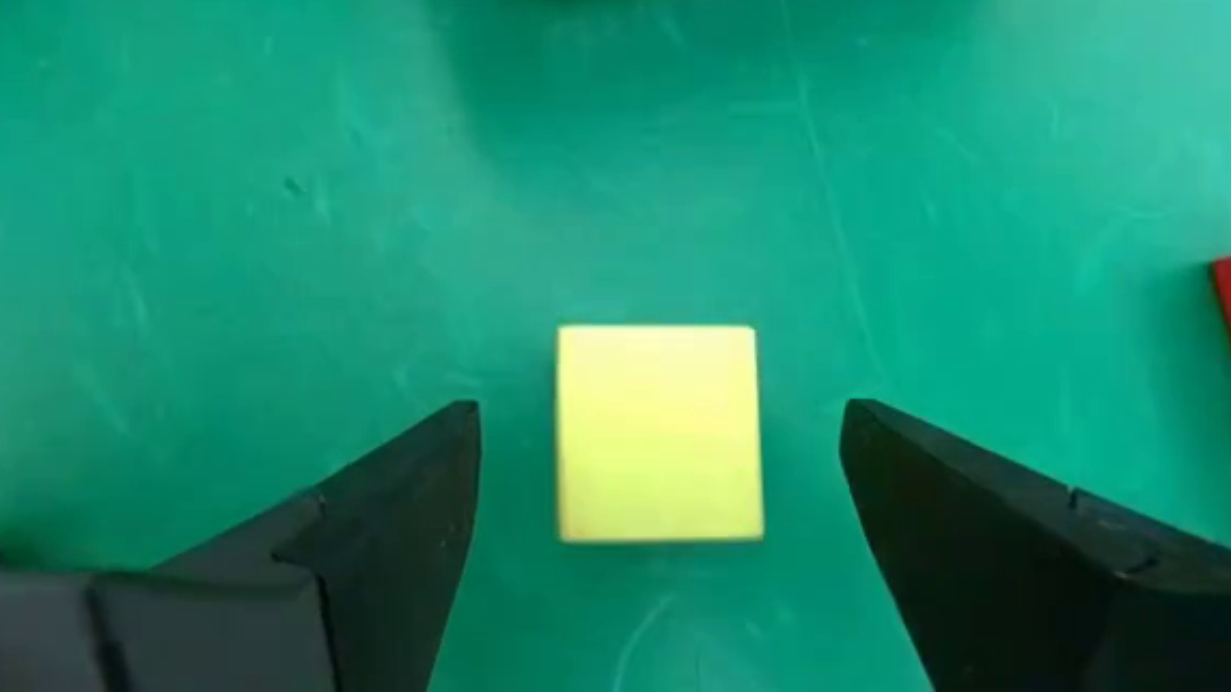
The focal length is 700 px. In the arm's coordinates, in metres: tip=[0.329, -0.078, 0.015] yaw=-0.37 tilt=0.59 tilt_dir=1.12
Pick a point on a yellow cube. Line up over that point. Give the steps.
Yellow cube: pixel (658, 432)
Where the gripper would land: (663, 428)
Error right in the picture: about -0.001 m
Error up in the picture: about -0.001 m
Picture right, in the arm's axes = (cos(yaw), sin(yaw)) = (cos(-0.37), sin(-0.37)) = (0.932, -0.362)
Picture up, in the arm's axes = (-sin(yaw), cos(yaw)) = (0.362, 0.932)
Move = error right * picture right + error up * picture up = -0.001 * (0.932, -0.362) + (-0.001) * (0.362, 0.932) = (-0.001, -0.001) m
Target = tip + move = (0.329, -0.078) + (-0.001, -0.001) = (0.328, -0.079) m
Distance to move = sqrt((-0.001)^2 + (-0.001)^2) = 0.001 m
Already lined up (within 0.02 m)? 0.001 < 0.02, so yes
